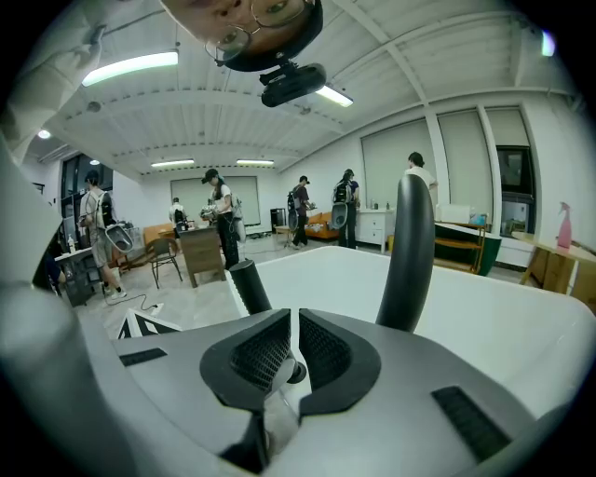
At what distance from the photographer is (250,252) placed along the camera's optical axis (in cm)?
298.1

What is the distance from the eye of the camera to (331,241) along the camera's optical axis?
11.048 ft

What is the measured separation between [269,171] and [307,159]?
1597 millimetres

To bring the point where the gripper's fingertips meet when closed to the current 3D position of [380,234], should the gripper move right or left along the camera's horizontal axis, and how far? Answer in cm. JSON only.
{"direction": "right", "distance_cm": 153.0}

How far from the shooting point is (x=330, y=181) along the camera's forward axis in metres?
3.656

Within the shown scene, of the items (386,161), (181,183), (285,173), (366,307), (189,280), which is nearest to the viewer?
(366,307)

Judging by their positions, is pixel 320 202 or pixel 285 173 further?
pixel 285 173

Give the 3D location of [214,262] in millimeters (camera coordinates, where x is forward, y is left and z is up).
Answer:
(1650, 1048, -301)

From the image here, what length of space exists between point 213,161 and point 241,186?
124.3cm

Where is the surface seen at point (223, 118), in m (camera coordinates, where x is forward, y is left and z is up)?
(2.061, 1.402, 2.326)

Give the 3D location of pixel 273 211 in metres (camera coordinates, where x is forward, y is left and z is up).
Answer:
(5.026, 0.840, 0.976)

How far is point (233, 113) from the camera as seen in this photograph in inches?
77.41

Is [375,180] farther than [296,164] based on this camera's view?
No

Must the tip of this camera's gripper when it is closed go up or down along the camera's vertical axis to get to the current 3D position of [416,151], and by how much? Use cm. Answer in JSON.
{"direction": "up", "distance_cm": 165.9}

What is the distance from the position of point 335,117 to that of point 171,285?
13.950 ft

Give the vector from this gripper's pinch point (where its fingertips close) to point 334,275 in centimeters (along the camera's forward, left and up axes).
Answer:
(78.1, -25.7, -18.5)

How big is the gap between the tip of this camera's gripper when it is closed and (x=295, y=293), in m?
0.717

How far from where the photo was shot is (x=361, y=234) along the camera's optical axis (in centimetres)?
266.1

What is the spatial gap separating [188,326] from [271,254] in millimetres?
1948

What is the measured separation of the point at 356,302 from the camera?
750 mm

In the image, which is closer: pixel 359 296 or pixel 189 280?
pixel 359 296

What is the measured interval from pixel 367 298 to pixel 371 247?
7.554 feet

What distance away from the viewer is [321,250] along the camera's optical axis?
92.0 centimetres

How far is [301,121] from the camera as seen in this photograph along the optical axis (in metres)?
2.535

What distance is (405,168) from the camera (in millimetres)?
2134

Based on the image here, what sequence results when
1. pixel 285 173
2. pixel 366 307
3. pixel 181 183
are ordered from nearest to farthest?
pixel 366 307
pixel 181 183
pixel 285 173

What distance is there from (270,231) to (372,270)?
15.873 feet
